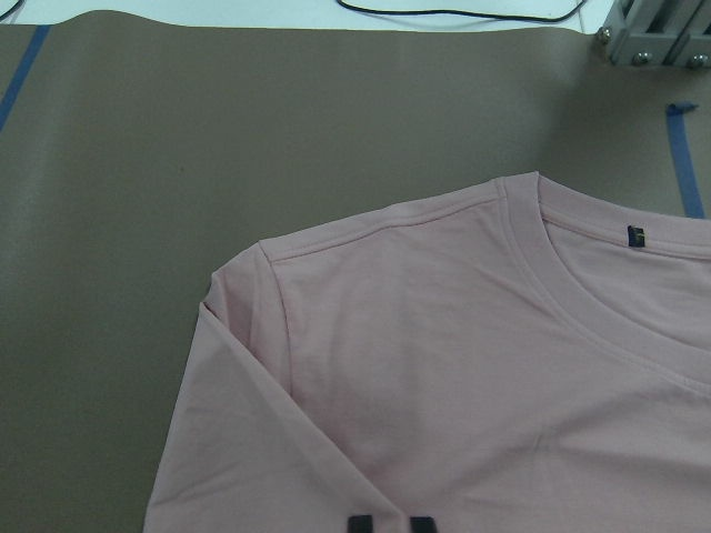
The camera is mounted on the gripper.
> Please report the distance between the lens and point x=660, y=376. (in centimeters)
Looks like 23 centimeters.
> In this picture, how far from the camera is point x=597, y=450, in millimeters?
Approximately 221 millimeters.
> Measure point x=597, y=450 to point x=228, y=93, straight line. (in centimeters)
It's about 28 centimeters.
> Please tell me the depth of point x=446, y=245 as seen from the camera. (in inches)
The camera is 10 inches from point x=446, y=245.
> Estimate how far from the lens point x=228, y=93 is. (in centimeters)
Approximately 32 centimeters.
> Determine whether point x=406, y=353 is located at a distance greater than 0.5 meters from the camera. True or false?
False.
